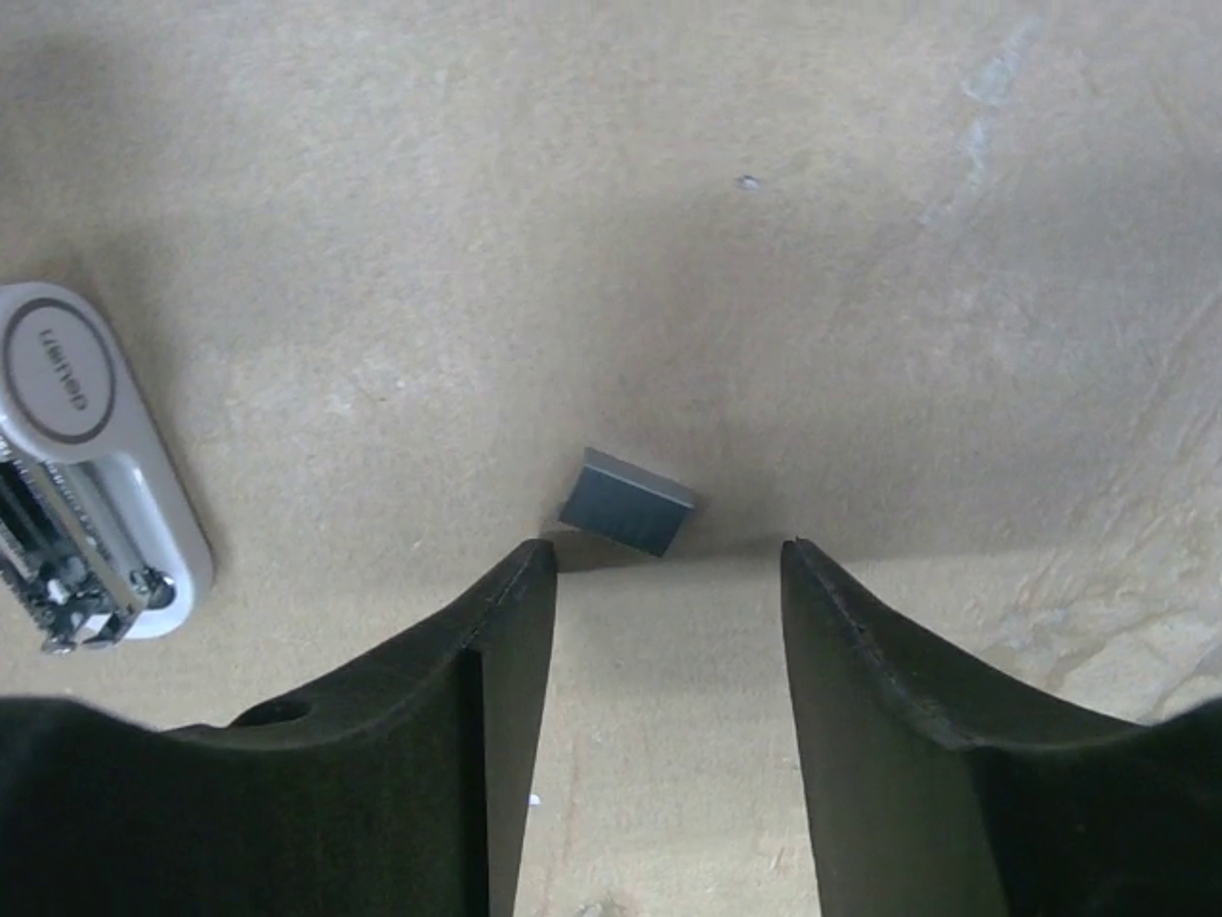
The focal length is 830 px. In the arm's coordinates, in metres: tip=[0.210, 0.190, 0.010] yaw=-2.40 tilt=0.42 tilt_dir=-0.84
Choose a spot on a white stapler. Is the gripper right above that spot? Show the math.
White stapler: pixel (0, 415)
Going straight down, the gripper lands at: (667, 549)
Offset right in the image ≈ -0.087 m
Offset up in the image ≈ 0.040 m
Image right, in the arm's axes = (cos(yaw), sin(yaw)) = (cos(-2.40), sin(-2.40)) = (-0.737, -0.675)
Image up, in the arm's axes = (-sin(yaw), cos(yaw)) = (0.675, -0.737)
Move = offset right · image right + offset up · image up = -0.087 · (-0.737, -0.675) + 0.040 · (0.675, -0.737) = (0.091, 0.029) m
Target = tip + move = (0.210, 0.190) + (0.091, 0.029) = (0.301, 0.219) m
Length of the move = √(0.091² + 0.029²) = 0.096 m
Lined up (within 0.02 m)? 0.096 ≥ 0.02, so no
